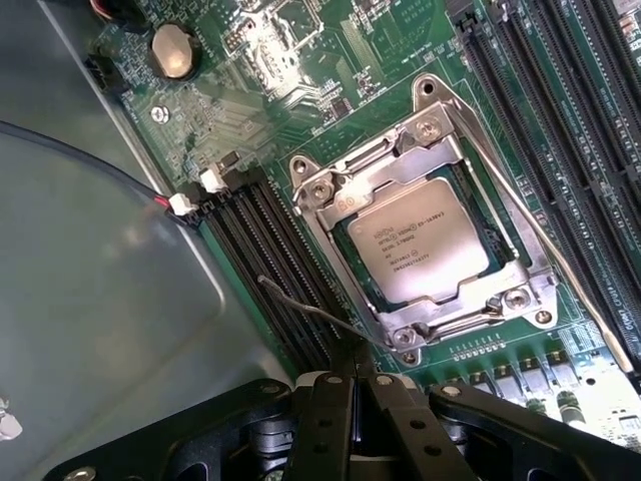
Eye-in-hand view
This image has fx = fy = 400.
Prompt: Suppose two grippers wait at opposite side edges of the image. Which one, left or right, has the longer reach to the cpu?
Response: left

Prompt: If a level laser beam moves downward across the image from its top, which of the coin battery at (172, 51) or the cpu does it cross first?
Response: the coin battery

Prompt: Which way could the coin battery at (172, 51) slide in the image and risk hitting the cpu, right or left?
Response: right

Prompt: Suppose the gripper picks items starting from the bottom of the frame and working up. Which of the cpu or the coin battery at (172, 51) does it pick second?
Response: the coin battery

